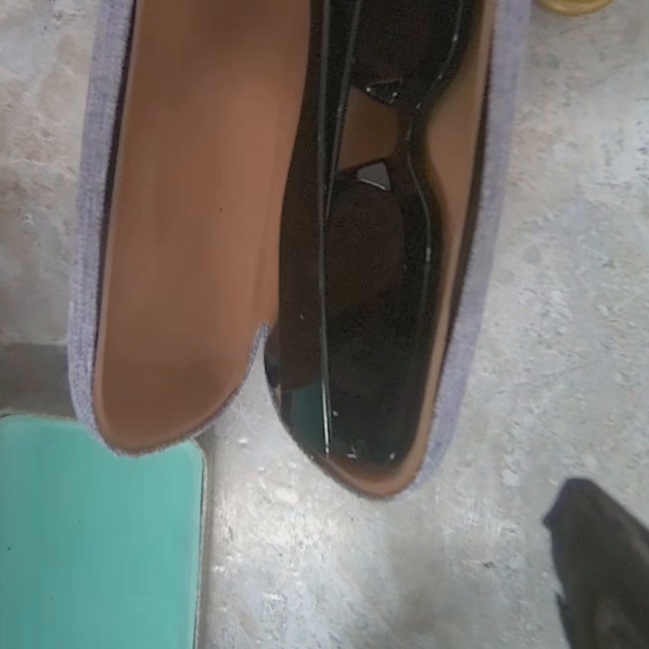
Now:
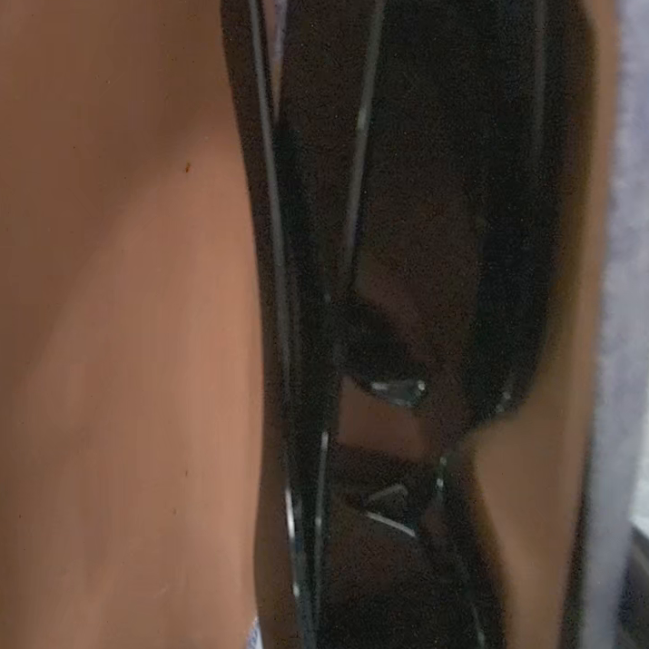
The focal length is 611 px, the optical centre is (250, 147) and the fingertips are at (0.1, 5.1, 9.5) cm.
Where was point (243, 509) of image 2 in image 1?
[265, 224]
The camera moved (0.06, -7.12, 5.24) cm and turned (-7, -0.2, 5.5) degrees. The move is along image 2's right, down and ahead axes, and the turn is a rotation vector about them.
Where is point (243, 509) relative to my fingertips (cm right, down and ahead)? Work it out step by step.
Match in image 1: (265, 224)
Lens distortion: small
With the camera's turn undone = (265, 224) rotated by (7, 0.2, -5.5) degrees = (271, 147)
Parallax in y = 147 - 509 = -362 px
Pixels from centre = 147 - 147 = 0 px
Depth = (focal length * move down - pixels from centre * move ahead) / parallax = (611 * (-7.12) - 0 * 5.24) / (-362) = (-4350.32 - 0) / (-362) = -4350.32 / (-362) = 12.0 cm
Right of the camera ≈ -0.1 cm
Down from the camera ≈ 6.6 cm
Offset = (right, down, depth) - fingertips = (-0.1, 6.6, 12.0) - (0.1, 5.1, 9.5) = (-0.2, 1.5, 2.5) cm
Between the fingers? no
